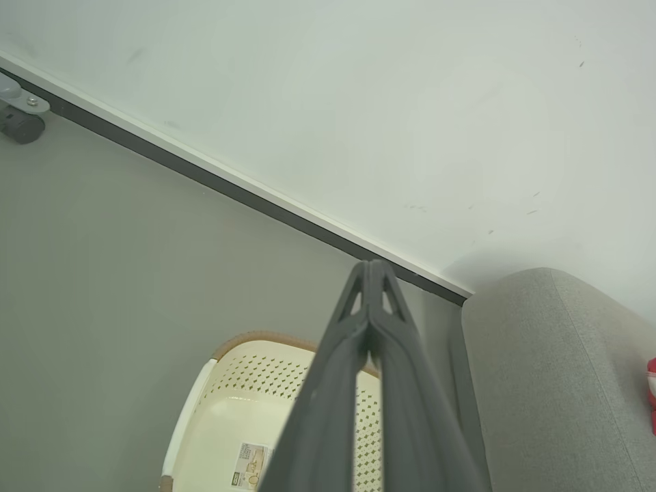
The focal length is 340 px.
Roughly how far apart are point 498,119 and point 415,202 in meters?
0.217

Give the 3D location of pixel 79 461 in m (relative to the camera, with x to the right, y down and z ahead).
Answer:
(-0.283, 0.246, 0.383)

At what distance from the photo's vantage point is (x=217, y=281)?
610mm

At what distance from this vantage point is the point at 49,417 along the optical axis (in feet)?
1.298

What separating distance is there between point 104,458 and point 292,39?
2.024 ft

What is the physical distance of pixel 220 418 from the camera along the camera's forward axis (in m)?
0.478

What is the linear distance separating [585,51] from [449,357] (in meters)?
0.636

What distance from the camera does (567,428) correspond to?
42.6 centimetres

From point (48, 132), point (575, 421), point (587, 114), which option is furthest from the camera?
point (48, 132)

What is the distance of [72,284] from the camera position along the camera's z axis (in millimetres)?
498

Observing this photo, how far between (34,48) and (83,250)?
357mm

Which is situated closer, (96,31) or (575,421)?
(575,421)

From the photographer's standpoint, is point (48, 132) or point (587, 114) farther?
point (48, 132)

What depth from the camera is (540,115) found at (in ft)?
1.760

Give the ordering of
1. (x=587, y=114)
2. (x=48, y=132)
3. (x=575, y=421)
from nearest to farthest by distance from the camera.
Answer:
(x=575, y=421) < (x=587, y=114) < (x=48, y=132)

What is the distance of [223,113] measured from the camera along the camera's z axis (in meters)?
0.617

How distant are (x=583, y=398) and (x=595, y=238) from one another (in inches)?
16.59

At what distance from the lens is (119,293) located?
0.521m

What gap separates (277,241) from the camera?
2.397 feet

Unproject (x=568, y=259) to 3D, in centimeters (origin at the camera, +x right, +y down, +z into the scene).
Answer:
(58.4, 3.1, 73.4)

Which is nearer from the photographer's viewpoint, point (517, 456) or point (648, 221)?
point (517, 456)

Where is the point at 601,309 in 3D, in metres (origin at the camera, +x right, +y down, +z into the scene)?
(0.507, 0.116, 0.546)

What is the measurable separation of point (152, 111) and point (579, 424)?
866 millimetres
